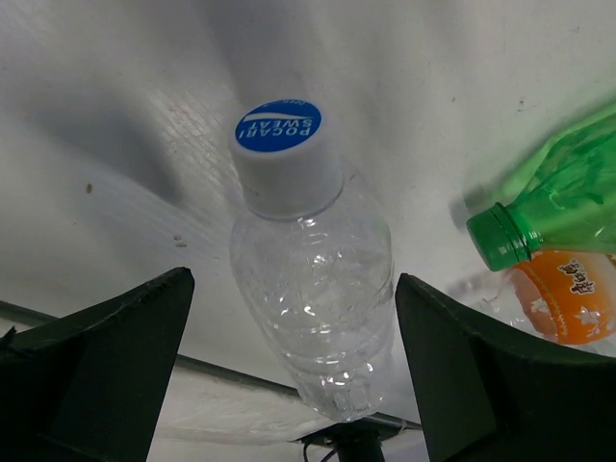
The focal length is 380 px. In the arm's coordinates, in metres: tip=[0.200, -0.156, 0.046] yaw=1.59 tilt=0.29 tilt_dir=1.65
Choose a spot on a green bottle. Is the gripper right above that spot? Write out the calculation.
Green bottle: at (563, 211)
Going straight down, the gripper lands at: (276, 226)
Error right in the image ≈ 0.122 m
Error up in the image ≈ 0.007 m
Image right, in the arm's axes = (cos(yaw), sin(yaw)) = (cos(1.59), sin(1.59)) = (-0.019, 1.000)
Image up, in the arm's axes = (-sin(yaw), cos(yaw)) = (-1.000, -0.019)
Move = error right * image right + error up * image up = 0.122 * (-0.019, 1.000) + 0.007 * (-1.000, -0.019) = (-0.009, 0.122) m
New position = tip + move = (0.200, -0.156) + (-0.009, 0.122) = (0.191, -0.034) m
Distance to move = sqrt((-0.009)^2 + 0.122^2) = 0.122 m
Lined up (within 0.02 m)? 0.122 >= 0.02, so no
